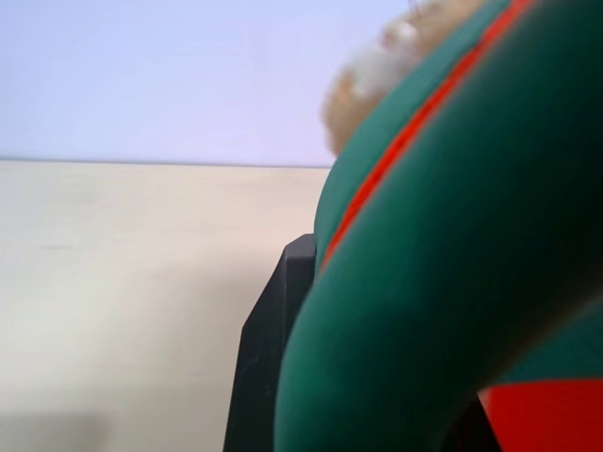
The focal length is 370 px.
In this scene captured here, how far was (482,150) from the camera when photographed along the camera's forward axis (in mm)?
55

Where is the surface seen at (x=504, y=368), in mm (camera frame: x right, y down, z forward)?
(37, 26, 66)

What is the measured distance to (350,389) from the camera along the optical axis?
6.1 centimetres

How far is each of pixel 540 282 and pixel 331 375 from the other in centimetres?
3.5

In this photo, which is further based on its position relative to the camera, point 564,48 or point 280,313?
point 280,313

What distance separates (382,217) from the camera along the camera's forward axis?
6.6 cm

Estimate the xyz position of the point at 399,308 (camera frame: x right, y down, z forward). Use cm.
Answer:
(1.7, 1.4, 6.1)

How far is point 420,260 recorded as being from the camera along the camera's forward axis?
6.0cm

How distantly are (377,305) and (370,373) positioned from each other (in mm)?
11

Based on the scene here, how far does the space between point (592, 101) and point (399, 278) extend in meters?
0.035

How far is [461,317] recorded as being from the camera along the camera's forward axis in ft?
0.193

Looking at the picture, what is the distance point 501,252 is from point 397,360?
0.077 ft

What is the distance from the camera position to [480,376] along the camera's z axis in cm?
6.2

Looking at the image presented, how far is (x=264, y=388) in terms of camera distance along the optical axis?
6.1 centimetres

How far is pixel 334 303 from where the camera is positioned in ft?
0.218

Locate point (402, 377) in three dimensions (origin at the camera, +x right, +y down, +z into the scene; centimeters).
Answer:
(1.7, 2.5, 6.1)

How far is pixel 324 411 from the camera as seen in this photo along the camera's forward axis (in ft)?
0.201
